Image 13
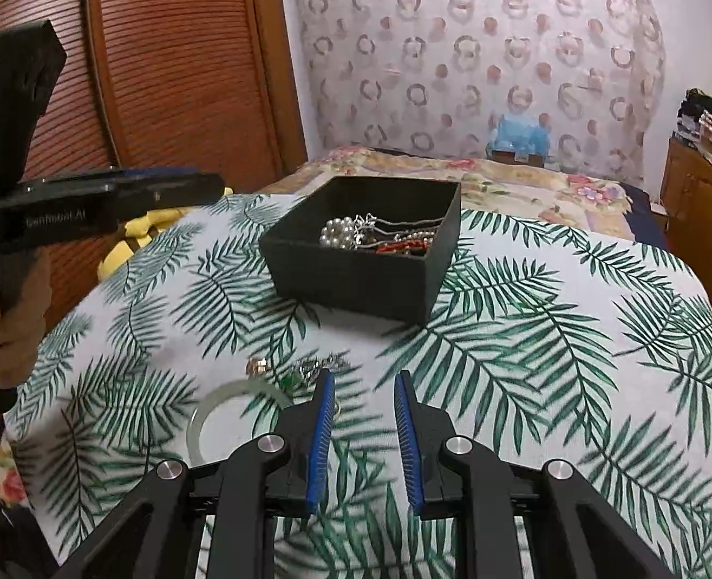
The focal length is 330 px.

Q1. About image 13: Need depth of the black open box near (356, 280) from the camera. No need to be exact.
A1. about 0.23 meters

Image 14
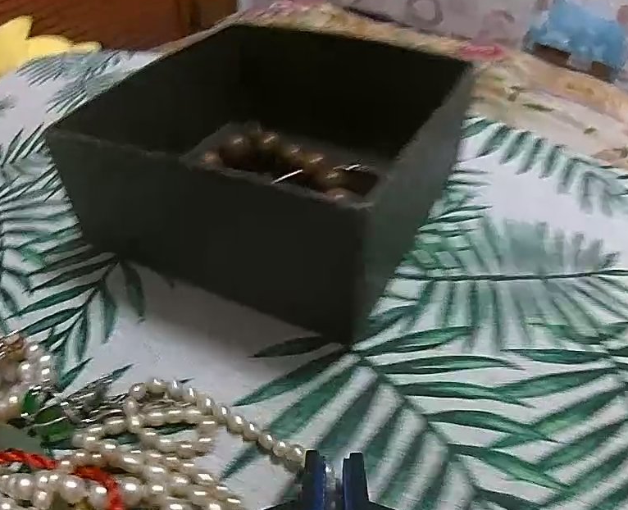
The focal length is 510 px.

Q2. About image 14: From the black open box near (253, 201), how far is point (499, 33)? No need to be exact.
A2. about 2.03 meters

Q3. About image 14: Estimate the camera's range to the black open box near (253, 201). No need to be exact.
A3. about 0.14 meters

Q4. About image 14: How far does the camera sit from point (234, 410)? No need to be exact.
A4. about 0.15 meters

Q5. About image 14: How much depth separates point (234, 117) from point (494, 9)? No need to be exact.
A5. about 1.48 meters

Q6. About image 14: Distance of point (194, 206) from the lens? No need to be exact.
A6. about 0.15 meters

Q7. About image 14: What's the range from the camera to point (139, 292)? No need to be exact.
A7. about 0.18 meters

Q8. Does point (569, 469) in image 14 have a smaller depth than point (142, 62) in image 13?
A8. yes

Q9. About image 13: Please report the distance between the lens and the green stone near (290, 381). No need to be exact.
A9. about 0.21 meters

